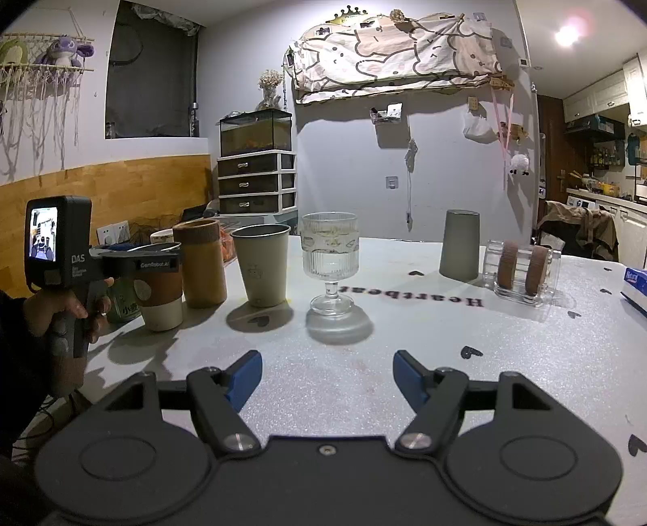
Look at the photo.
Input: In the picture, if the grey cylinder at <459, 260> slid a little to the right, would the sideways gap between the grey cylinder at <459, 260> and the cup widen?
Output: yes
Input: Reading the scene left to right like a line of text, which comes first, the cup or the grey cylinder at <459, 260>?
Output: the cup
